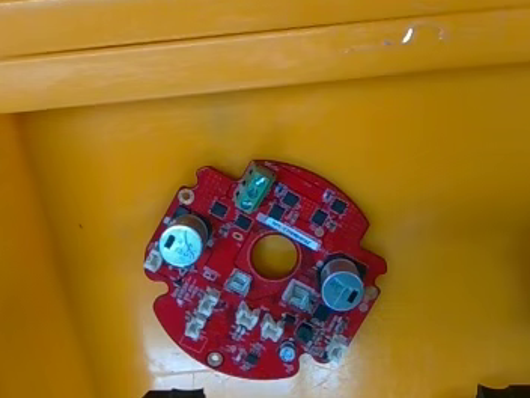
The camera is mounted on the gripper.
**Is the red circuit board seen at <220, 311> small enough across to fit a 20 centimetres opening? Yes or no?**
yes

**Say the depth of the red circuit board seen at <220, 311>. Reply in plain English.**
The range from the camera to the red circuit board seen at <220, 311> is 23.8 centimetres.

